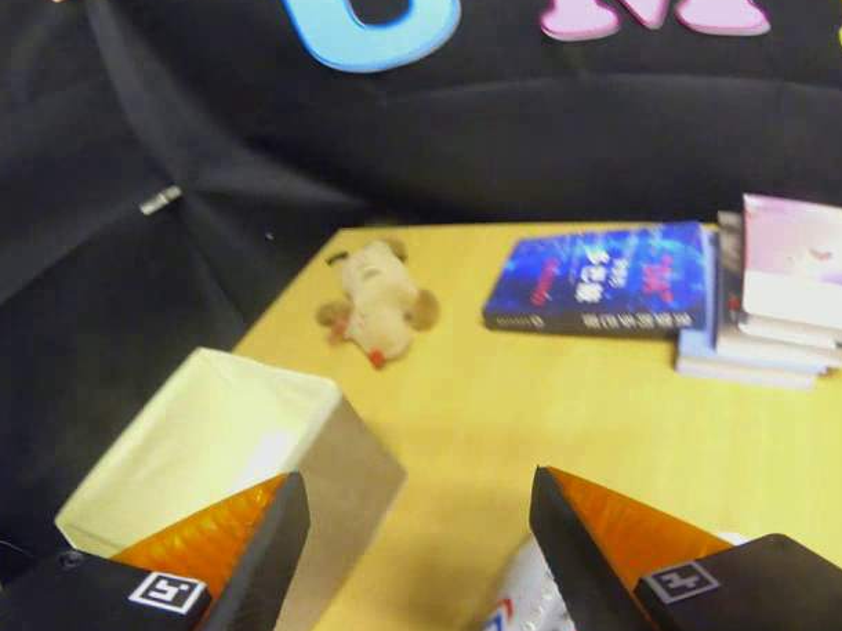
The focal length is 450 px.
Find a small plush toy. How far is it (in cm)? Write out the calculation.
Position in the image: (387, 308)
Edges: (331, 329), (412, 278)
Size in the image = sqrt((412 - 331)**2 + (329 - 278)**2) = 96 px
Physical size ~ 13.5 cm
Depth = focal length * physical size / size in the image = 450 * 13.5 / 96 = 63.3 cm
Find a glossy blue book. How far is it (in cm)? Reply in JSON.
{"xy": [620, 283], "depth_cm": 47.6}
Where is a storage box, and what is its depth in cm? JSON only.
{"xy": [246, 421], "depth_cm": 47.8}
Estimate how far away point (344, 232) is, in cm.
96.8
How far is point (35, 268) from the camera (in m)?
0.70
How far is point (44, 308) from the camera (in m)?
0.72
